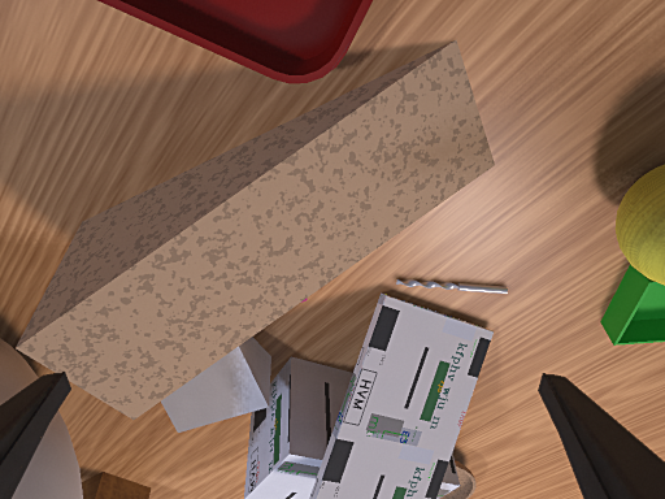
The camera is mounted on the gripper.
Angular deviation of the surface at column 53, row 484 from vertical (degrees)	15°
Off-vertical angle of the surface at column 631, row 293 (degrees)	0°
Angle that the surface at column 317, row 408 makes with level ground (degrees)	90°
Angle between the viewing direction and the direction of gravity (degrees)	43°
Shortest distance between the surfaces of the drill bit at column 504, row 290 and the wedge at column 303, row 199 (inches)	1.8 in
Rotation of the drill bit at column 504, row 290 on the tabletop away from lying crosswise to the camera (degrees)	9°
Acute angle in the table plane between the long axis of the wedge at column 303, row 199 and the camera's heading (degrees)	66°
